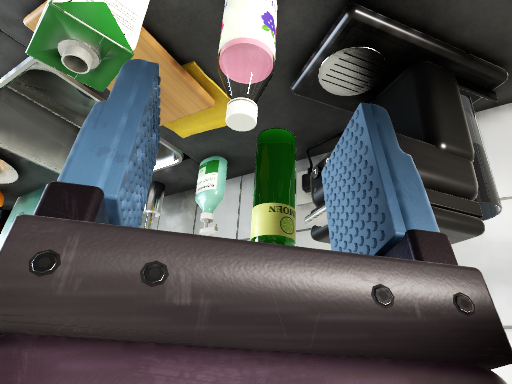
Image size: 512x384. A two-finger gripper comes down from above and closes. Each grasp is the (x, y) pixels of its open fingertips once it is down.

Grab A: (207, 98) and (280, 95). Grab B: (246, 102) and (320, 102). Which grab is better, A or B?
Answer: A

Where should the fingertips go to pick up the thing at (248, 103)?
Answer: [[218, 96], [268, 101]]

